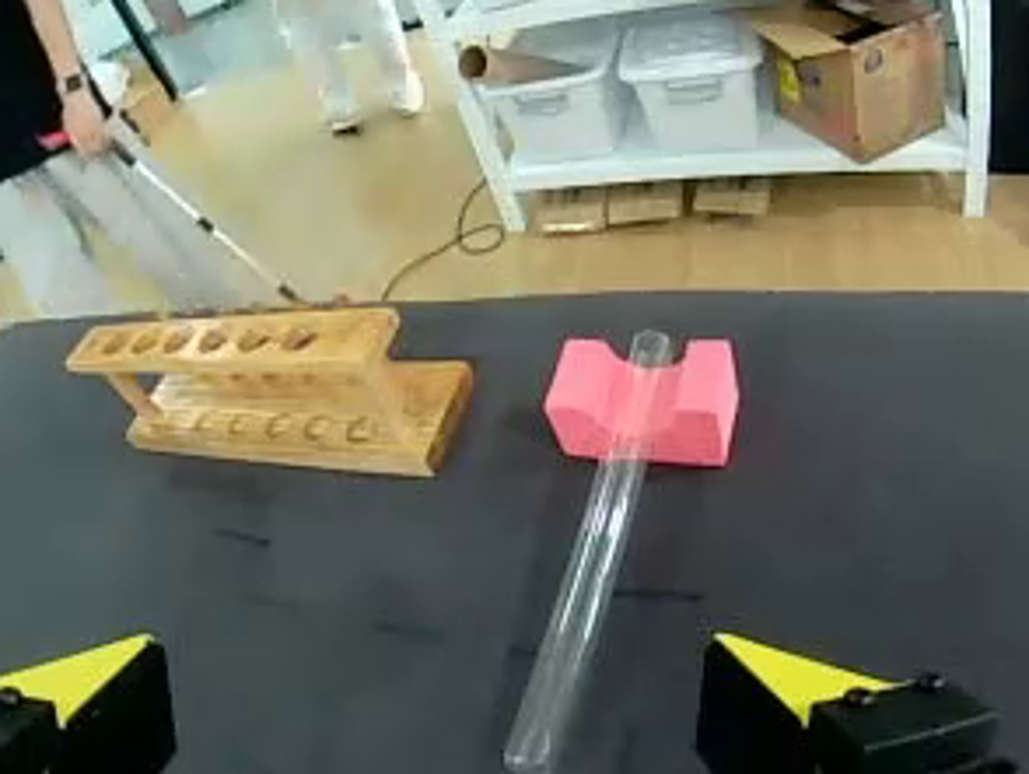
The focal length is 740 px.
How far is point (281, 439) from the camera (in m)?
0.414
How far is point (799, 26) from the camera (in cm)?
123.5
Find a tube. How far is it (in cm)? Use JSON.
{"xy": [565, 649], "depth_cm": 27.1}
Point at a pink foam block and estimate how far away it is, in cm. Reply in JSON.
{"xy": [698, 397], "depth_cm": 29.7}
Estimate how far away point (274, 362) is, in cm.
34.2
